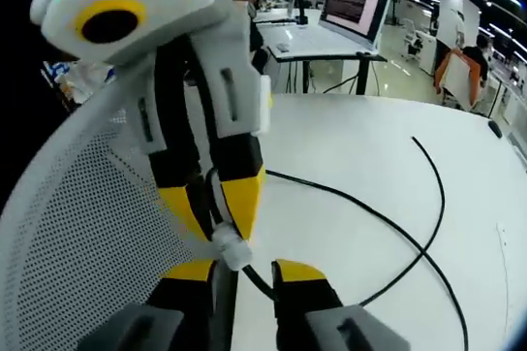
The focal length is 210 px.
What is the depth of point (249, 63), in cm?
8.1
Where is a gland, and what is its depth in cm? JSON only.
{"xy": [231, 249], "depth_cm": 11.5}
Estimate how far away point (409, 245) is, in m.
0.22
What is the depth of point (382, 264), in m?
0.21
